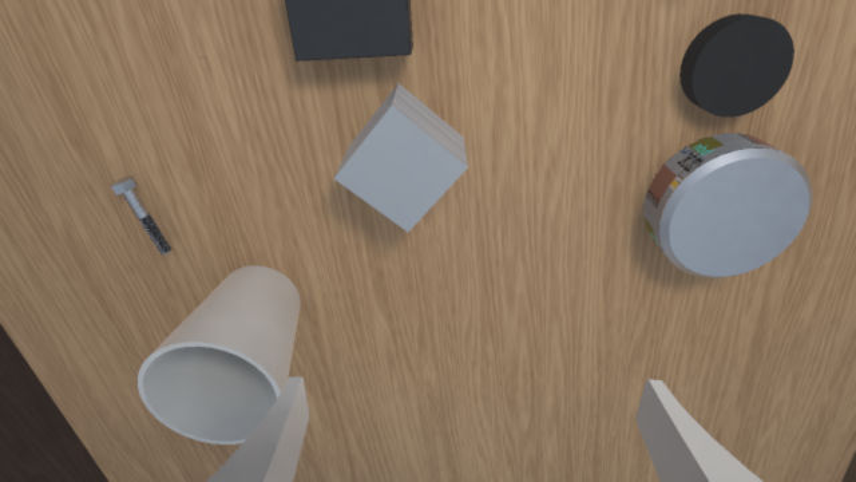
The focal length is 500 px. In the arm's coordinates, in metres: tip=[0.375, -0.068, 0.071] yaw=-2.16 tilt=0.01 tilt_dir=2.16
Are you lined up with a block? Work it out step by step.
Block: pixel (349, 28)
Where the gripper would land: (453, 158)
Offset right in the picture ≈ -0.052 m
Offset up in the picture ≈ 0.058 m
Picture right, in the arm's axes = (cos(yaw), sin(yaw)) = (cos(-2.16), sin(-2.16)) = (-0.556, -0.831)
Picture up, in the arm's axes = (-sin(yaw), cos(yaw)) = (0.831, -0.556)
Move = offset right × picture right + offset up × picture up = -0.052 × (-0.556, -0.831) + 0.058 × (0.831, -0.556) = (0.077, 0.011) m
Target = tip + move = (0.375, -0.068) + (0.077, 0.011) = (0.452, -0.057) m
Length of the move = √(0.077² + 0.011²) = 0.078 m
Lined up (within 0.02 m)? 0.078 ≥ 0.02, so no
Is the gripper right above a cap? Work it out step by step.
Cap: pixel (737, 64)
Where the gripper would land: (453, 158)
Offset right in the picture ≈ 0.150 m
Offset up in the picture ≈ 0.040 m
Picture right, in the arm's axes = (cos(yaw), sin(yaw)) = (cos(-2.16), sin(-2.16)) = (-0.556, -0.831)
Picture up, in the arm's axes = (-sin(yaw), cos(yaw)) = (0.831, -0.556)
Move = offset right × picture right + offset up × picture up = 0.150 × (-0.556, -0.831) + 0.040 × (0.831, -0.556) = (-0.050, -0.147) m
Target = tip + move = (0.375, -0.068) + (-0.050, -0.147) = (0.325, -0.215) m
Length of the move = √((-0.050)² + (-0.147)²) = 0.155 m
Lined up (within 0.02 m)? 0.155 ≥ 0.02, so no
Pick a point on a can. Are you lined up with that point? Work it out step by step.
Can: pixel (726, 205)
Where the gripper would land: (453, 158)
Offset right in the picture ≈ 0.156 m
Offset up in the picture ≈ -0.033 m
Picture right, in the arm's axes = (cos(yaw), sin(yaw)) = (cos(-2.16), sin(-2.16)) = (-0.556, -0.831)
Picture up, in the arm's axes = (-sin(yaw), cos(yaw)) = (0.831, -0.556)
Move = offset right × picture right + offset up × picture up = 0.156 × (-0.556, -0.831) + (-0.033) × (0.831, -0.556) = (-0.114, -0.111) m
Target = tip + move = (0.375, -0.068) + (-0.114, -0.111) = (0.261, -0.179) m
Length of the move = √((-0.114)² + (-0.111)²) = 0.159 m
Lined up (within 0.02 m)? 0.159 ≥ 0.02, so no
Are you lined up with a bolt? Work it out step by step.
Bolt: pixel (141, 212)
Where the gripper would land: (453, 158)
Offset right in the picture ≈ -0.197 m
Offset up in the picture ≈ -0.054 m
Picture right, in the arm's axes = (cos(yaw), sin(yaw)) = (cos(-2.16), sin(-2.16)) = (-0.556, -0.831)
Picture up, in the arm's axes = (-sin(yaw), cos(yaw)) = (0.831, -0.556)
Move = offset right × picture right + offset up × picture up = -0.197 × (-0.556, -0.831) + (-0.054) × (0.831, -0.556) = (0.065, 0.194) m
Target = tip + move = (0.375, -0.068) + (0.065, 0.194) = (0.440, 0.126) m
Length of the move = √(0.065² + 0.194²) = 0.205 m
Lined up (within 0.02 m)? 0.205 ≥ 0.02, so no
